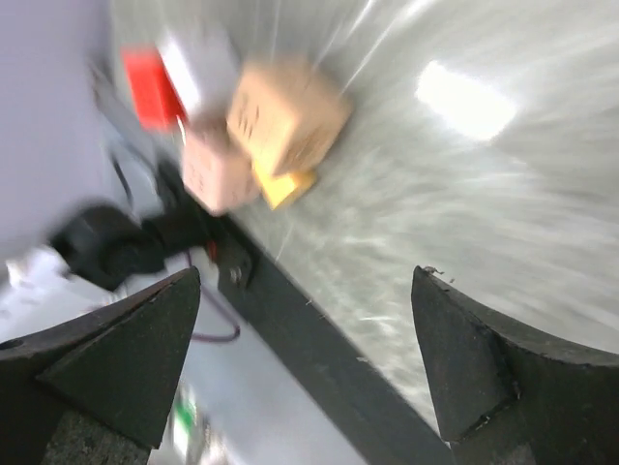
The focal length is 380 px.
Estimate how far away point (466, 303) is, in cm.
10.5
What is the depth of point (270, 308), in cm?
42.4
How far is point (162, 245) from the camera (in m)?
0.393
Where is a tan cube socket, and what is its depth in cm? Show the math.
Pixel: (288, 113)
Edges: (241, 78), (327, 151)
Apparent size = √((327 - 241)² + (151 - 78)²) = 113 px
Actual size ≈ 7.6 cm
Depth = focal length × actual size / apparent size = 380 × 7.6 / 113 = 25.6 cm
